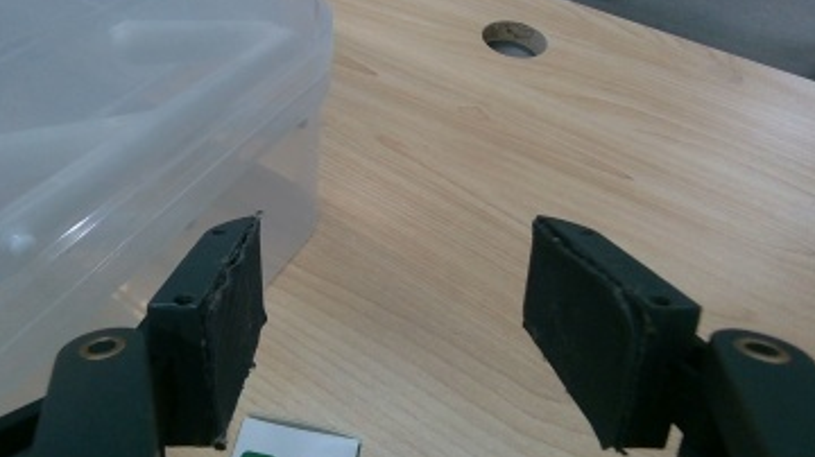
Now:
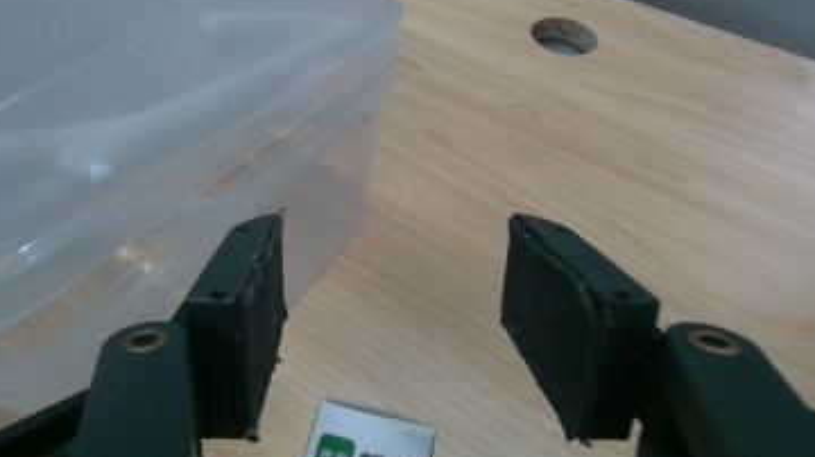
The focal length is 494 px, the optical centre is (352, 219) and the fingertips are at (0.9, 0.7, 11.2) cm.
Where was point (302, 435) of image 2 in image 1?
[228, 453]
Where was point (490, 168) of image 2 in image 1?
[441, 171]
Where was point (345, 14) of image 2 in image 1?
[275, 24]
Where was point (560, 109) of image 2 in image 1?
[510, 111]
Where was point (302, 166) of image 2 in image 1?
[241, 168]
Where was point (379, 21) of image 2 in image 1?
[310, 32]
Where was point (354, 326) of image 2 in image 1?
[304, 335]
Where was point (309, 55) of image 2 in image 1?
[239, 67]
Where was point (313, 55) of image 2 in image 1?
[244, 67]
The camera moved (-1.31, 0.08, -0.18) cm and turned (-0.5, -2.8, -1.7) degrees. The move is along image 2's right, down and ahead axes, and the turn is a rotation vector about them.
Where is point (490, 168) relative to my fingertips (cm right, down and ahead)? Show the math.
Same point in image 1: (441, 171)
Lens distortion: small
Corrected for the turn = (441, 171) rotated by (0.5, 2.8, 1.7) degrees = (468, 169)
Parallax in x = 468 - 490 = -22 px
Pixels from centre = 468 - 352 = 116 px
Depth = (focal length × move right - pixels from centre × move ahead) / parallax = (494 × (-1.31) - 116 × (-0.18)) / (-22) = (-647.14 - (-20.88)) / (-22) = -626.26 / (-22) = 28.5 cm
Right of the camera = (x - centre x) × depth / focal length = (490 - 352) × 28.5 / 494 = 8.0 cm
Down from the camera = (y - centre y) × depth / focal length = (168 - 219) × 28.5 / 494 = -2.9 cm
From the fingertips = (right, down, depth) - fingertips = (8.0, -2.9, 28.5) - (0.9, 0.7, 11.2) = (7.1, -3.6, 17.3) cm
Between the fingers? no
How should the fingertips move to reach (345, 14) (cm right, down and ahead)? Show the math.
Same point in image 1: (275, 24)
Lens distortion: small
Corrected for the turn = (275, 24) rotated by (0.5, 2.8, 1.7) degrees = (305, 18)
Parallax in x = 305 - 345 = -40 px
Pixels from centre = 305 - 352 = -47 px
Depth = (focal length × move right - pixels from centre × move ahead) / parallax = (494 × (-1.31) - (-47) × (-0.18)) / (-40) = (-647.14 - 8.46) / (-40) = -655.6 / (-40) = 16.4 cm
Right of the camera = (x - centre x) × depth / focal length = (345 - 352) × 16.4 / 494 = -0.2 cm
Down from the camera = (y - centre y) × depth / focal length = (14 - 219) × 16.4 / 494 = -6.8 cm
From the fingertips = (right, down, depth) - fingertips = (-0.2, -6.8, 16.4) - (0.9, 0.7, 11.2) = (-1.1, -7.5, 5.2) cm
Between the fingers? no
